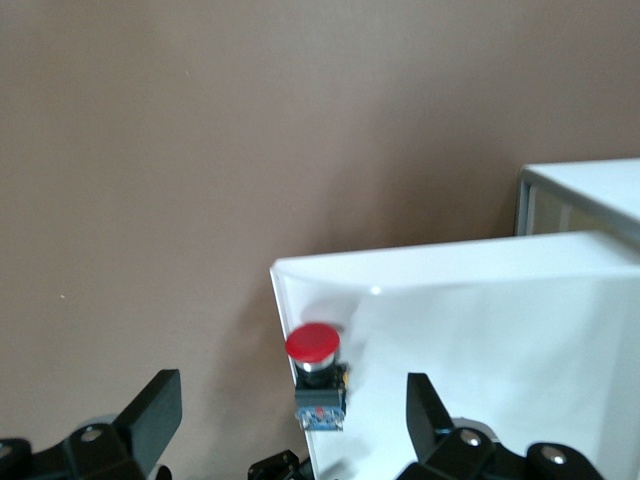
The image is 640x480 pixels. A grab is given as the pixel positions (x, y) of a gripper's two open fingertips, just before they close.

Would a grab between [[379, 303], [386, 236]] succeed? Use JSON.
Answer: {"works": true}

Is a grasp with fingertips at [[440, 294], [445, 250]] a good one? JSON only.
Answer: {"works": true}

